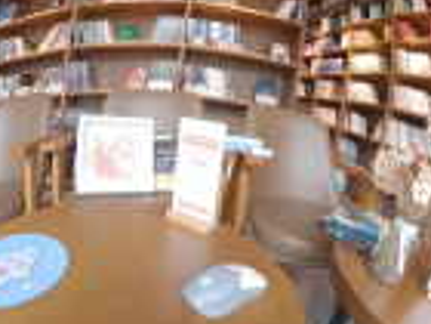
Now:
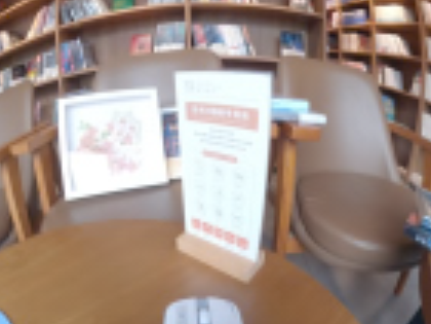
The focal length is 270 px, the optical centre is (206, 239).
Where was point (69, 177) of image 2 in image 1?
[81, 176]
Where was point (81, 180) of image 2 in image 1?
[90, 180]
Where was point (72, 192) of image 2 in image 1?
[82, 188]
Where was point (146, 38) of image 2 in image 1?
[142, 71]
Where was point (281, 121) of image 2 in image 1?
[240, 153]
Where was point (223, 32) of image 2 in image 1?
[208, 75]
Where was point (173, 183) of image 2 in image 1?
[157, 193]
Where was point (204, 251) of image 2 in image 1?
[183, 217]
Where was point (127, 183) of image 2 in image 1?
[123, 188]
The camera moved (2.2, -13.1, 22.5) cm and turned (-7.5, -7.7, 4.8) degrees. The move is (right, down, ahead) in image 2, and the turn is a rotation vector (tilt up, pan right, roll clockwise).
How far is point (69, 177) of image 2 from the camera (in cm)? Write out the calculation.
Same point in image 1: (81, 176)
Lens distortion: too large to triangulate
Depth ≈ 63.8 cm
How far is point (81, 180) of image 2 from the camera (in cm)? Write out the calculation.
Same point in image 1: (90, 180)
Lens distortion: too large to triangulate
Depth ≈ 65.6 cm
